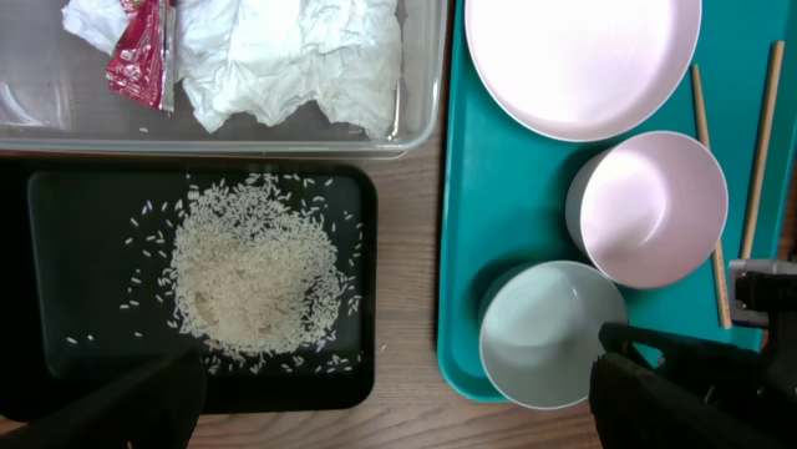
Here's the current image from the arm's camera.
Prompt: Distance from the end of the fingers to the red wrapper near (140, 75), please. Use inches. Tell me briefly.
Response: roughly 10.1 inches

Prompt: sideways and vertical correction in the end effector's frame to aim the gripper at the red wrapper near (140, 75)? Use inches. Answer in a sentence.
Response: Move 6.4 inches left and 1.8 inches up.

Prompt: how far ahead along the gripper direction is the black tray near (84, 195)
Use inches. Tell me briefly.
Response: 8.3 inches from the fingertips.

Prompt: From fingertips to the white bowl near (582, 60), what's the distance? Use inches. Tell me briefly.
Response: 12.7 inches from the fingertips.

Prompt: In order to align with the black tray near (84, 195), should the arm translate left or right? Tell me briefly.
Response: Left, as far as I can tell.

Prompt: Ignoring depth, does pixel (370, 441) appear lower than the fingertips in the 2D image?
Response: Yes.

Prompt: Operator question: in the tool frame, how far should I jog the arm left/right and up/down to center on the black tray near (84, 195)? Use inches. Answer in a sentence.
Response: Go 9.4 inches left and 1.6 inches down.

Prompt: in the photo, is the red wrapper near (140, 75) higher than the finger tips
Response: Yes.

